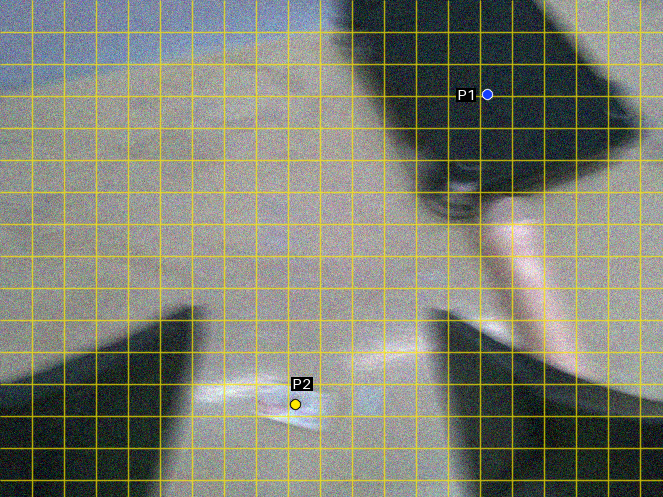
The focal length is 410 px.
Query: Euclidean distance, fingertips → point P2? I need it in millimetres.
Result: About 217 mm.
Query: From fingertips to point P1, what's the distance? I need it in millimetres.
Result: That's about 344 mm.
